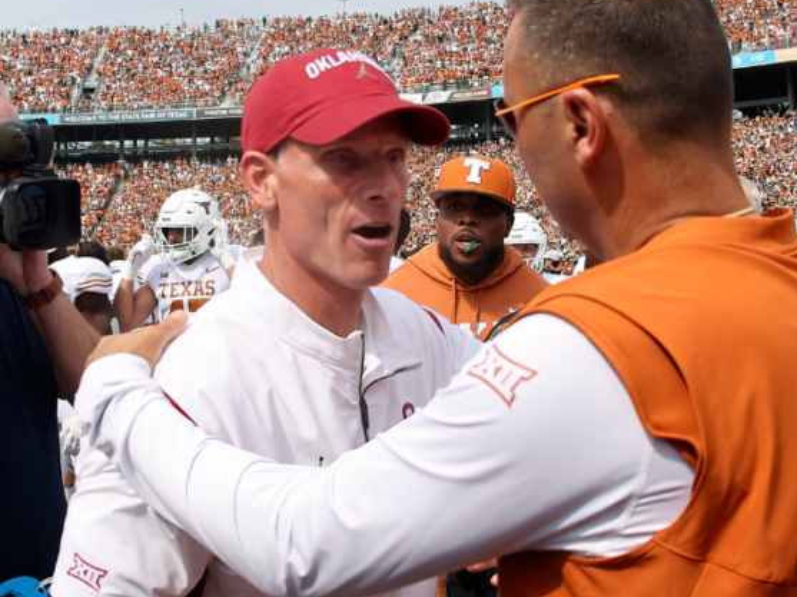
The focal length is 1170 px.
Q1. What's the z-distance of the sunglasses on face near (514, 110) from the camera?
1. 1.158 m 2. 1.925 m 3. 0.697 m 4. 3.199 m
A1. 1. 1.158 m

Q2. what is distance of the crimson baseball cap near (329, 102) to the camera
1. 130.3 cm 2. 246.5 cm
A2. 1. 130.3 cm

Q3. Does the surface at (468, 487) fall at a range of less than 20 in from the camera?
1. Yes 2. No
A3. 2. No

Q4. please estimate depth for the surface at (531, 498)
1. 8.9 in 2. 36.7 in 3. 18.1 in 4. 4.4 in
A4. 2. 36.7 in

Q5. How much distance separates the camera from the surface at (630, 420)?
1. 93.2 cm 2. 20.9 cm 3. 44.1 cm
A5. 1. 93.2 cm

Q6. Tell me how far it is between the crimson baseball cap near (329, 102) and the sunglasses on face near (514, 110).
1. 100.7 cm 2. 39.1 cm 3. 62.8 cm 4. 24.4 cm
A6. 4. 24.4 cm

